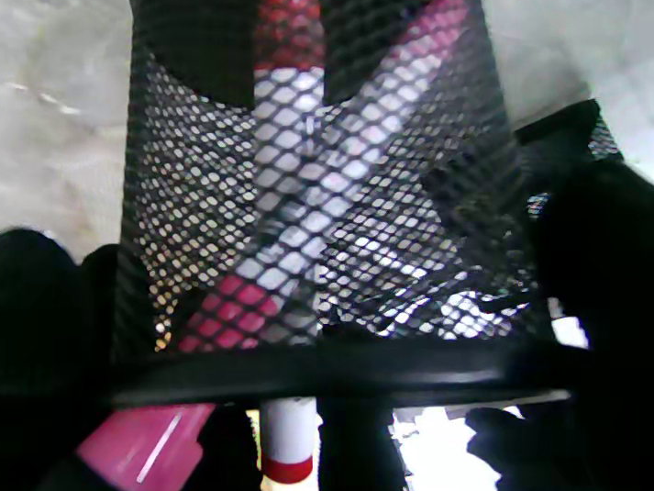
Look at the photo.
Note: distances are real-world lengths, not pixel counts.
The spot at pixel (x=430, y=112) lies at a distance from the spot at pixel (x=190, y=315) of about 4.6 centimeters.
The scene depth at the spot at pixel (x=196, y=301) is 6.8 centimeters.
The spot at pixel (x=196, y=301) and the spot at pixel (x=294, y=176) are 2.2 centimeters apart.
The camera is separated from the spot at pixel (x=294, y=149) by 7.3 centimeters.
